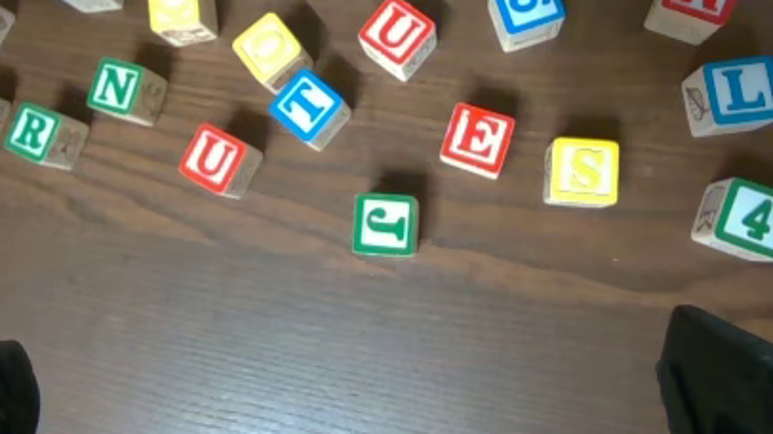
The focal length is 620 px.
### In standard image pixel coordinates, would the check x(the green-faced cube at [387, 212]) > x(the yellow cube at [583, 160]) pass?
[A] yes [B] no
B

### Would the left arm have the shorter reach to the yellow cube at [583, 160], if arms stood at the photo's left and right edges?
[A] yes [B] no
B

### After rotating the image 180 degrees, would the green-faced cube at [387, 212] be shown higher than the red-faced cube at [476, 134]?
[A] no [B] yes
B

